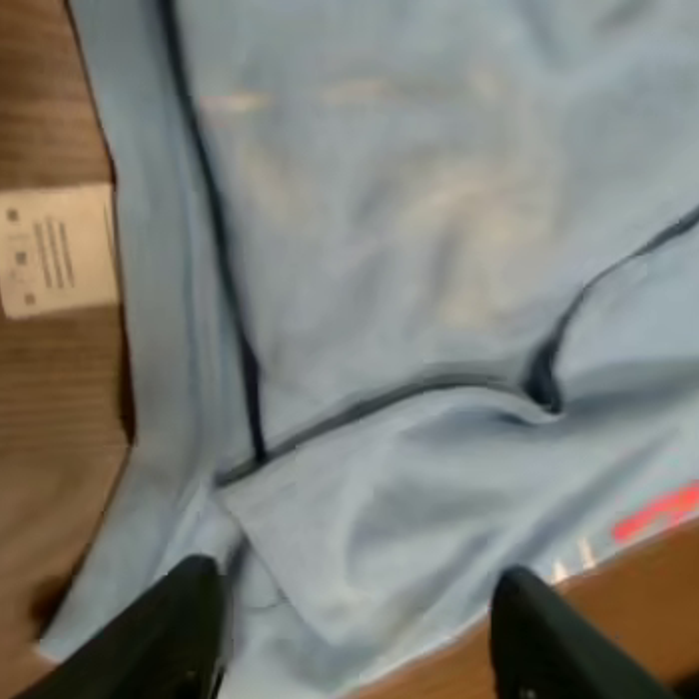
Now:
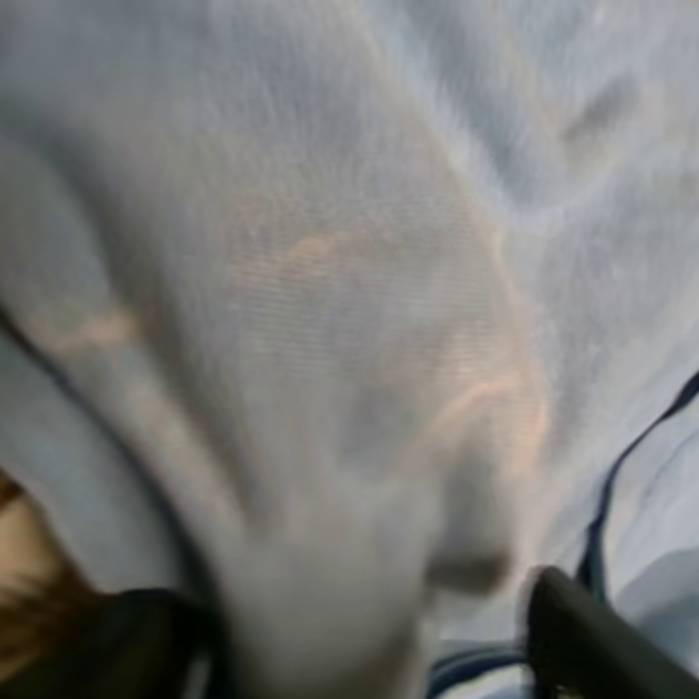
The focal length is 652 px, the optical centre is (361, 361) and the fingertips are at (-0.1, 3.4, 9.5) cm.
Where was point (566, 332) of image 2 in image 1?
[566, 174]
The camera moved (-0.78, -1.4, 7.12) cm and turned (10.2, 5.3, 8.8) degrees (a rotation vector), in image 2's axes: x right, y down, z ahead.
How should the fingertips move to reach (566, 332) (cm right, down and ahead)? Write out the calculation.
In image 1: (566, 174)
Lens distortion: small
With the camera's turn undone = (566, 174) rotated by (-10.2, -5.3, -8.8) degrees = (475, 274)
Disparity in x = 475 − 566 = -91 px
Pixels from centre = 475 − 361 = 114 px
Depth = (focal length × move right − pixels from centre × move ahead) ÷ disparity = (652 × (-0.78) − 114 × 7.12) ÷ (-91) = (-508.56 − 811.68) ÷ (-91) = -1320.24 ÷ (-91) = 14.5 cm
Right of the camera = (x − centre x) × depth ÷ focal length = (566 − 361) × 14.5 ÷ 652 = 4.6 cm
Down from the camera = (y − centre y) × depth ÷ focal length = (332 − 361) × 14.5 ÷ 652 = -0.6 cm
From the fingertips = (right, down, depth) − fingertips = (4.6, -0.6, 14.5) − (-0.1, 3.4, 9.5) = (4.7, -4.0, 5.0) cm
Between the fingers? no
